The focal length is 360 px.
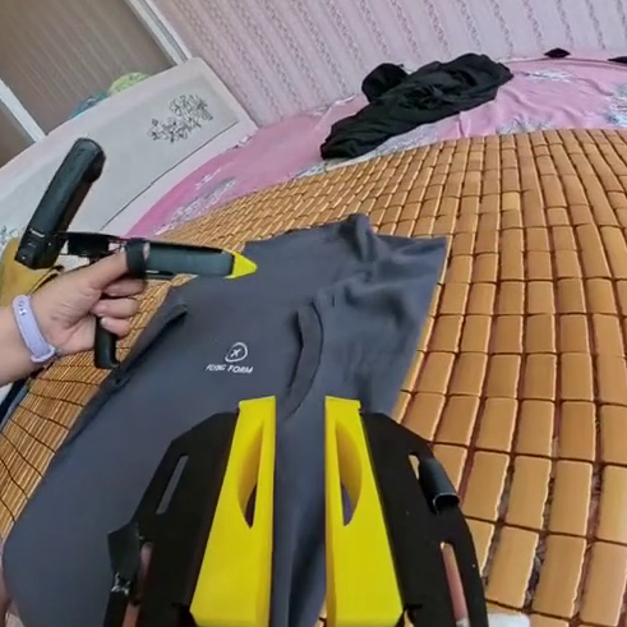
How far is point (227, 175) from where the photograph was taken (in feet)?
3.59

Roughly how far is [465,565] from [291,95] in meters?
1.75

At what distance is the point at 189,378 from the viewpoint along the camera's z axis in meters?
0.32

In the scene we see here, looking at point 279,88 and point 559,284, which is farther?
point 279,88

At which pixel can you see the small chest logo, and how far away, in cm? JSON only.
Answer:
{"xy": [233, 360], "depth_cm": 30.6}

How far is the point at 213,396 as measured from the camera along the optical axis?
0.922 ft

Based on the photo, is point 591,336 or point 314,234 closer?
point 591,336

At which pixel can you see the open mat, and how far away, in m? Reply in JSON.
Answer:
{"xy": [524, 350], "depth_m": 0.195}

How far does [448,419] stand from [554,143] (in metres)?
0.41

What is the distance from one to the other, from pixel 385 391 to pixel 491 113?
59.2cm

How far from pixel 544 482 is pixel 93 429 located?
39.8 cm

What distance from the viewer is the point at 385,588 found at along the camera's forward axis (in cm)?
5.2

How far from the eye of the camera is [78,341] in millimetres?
266

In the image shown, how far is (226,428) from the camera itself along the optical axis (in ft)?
0.31

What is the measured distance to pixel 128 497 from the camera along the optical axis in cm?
23.1

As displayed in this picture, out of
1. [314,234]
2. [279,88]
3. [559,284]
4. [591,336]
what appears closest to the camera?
[591,336]

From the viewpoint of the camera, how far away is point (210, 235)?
649 mm

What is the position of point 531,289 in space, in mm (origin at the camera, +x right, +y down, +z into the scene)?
(151, -23, 227)

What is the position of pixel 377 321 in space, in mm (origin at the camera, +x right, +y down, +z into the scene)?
(47, 5, 265)
